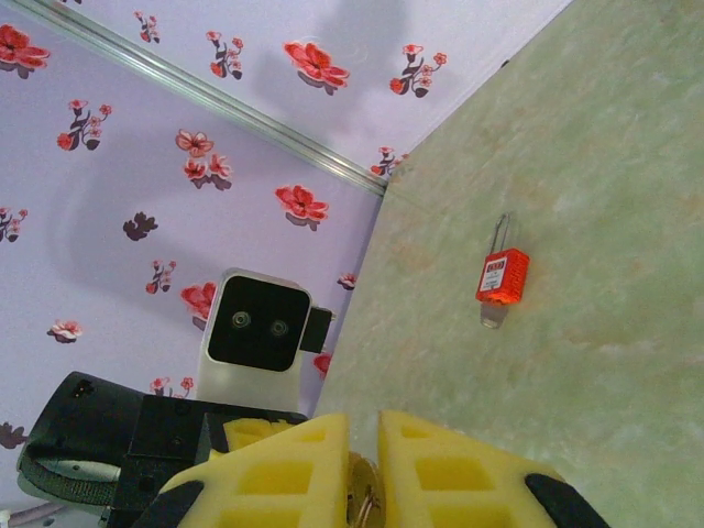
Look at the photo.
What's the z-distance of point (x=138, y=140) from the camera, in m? ~0.801 m.
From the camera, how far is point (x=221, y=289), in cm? ~19.2 cm.
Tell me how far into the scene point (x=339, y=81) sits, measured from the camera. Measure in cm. ~74.6 cm.
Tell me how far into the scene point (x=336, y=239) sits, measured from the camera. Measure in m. ~0.916 m.
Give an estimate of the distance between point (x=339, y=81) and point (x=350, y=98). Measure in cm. ~3.8 cm.
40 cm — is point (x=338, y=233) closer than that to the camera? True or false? False.
